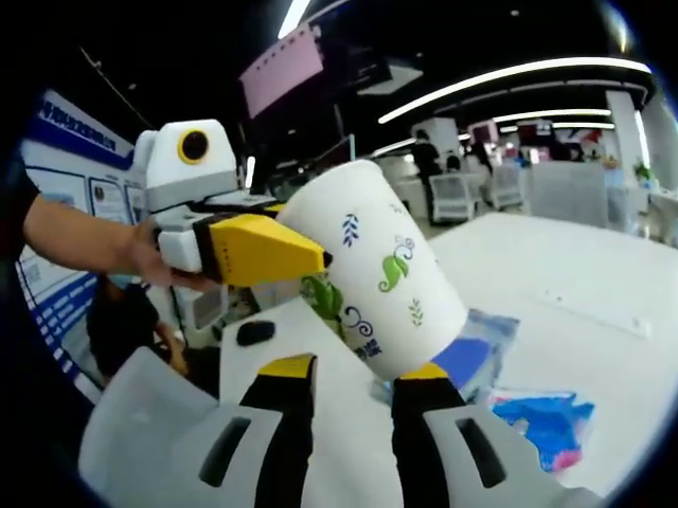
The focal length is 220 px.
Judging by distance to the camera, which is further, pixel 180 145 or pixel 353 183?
pixel 180 145

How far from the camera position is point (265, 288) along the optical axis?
1.839 metres

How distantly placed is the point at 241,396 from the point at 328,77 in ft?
2.523

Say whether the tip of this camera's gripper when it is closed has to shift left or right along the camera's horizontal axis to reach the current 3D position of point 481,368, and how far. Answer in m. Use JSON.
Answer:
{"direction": "right", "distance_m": 0.162}

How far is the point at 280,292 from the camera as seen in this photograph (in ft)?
6.064

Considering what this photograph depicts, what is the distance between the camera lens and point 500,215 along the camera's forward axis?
847mm

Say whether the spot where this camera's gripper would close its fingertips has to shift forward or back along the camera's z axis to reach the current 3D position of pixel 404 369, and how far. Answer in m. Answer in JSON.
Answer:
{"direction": "back", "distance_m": 0.044}

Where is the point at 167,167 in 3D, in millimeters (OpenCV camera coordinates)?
(-122, -61, 105)

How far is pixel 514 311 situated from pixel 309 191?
400 millimetres

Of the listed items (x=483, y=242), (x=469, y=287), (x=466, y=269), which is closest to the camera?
(x=469, y=287)

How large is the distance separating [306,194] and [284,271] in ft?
0.099

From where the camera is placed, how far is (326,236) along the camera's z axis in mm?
81

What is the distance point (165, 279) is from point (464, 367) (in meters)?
0.347

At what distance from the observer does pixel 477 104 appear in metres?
3.803

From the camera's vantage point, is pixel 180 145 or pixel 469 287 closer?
pixel 180 145

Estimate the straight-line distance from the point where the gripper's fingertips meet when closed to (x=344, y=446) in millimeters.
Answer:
172

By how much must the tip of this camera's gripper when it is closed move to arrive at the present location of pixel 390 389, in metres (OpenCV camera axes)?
(0.037, 0.103, 0.105)

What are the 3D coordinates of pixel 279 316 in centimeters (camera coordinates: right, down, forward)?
(-17.2, 14.6, 51.8)

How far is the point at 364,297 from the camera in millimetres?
82

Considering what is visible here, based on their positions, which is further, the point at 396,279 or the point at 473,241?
the point at 473,241

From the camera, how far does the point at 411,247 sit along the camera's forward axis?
8.4cm

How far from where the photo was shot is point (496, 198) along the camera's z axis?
223.8 cm

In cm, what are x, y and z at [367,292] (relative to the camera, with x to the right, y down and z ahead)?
(0.6, 1.3, 8.1)

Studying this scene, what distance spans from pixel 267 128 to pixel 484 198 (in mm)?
2521

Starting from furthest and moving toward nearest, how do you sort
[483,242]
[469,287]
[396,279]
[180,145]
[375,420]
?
1. [483,242]
2. [469,287]
3. [375,420]
4. [180,145]
5. [396,279]

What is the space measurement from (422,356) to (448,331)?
1.5 cm

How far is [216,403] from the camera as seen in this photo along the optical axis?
0.875 ft
